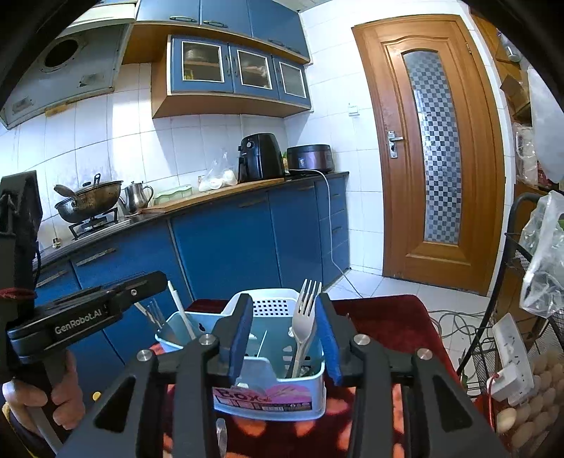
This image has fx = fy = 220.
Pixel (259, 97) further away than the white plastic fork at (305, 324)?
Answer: yes
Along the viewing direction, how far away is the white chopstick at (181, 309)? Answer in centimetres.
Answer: 25.2
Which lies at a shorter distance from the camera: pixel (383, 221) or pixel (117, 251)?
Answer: pixel (117, 251)
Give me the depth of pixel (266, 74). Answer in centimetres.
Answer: 106.8
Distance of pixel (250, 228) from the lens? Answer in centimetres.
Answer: 92.9
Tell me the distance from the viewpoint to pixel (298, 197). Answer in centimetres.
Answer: 113.7
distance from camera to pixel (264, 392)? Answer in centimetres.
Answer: 19.3
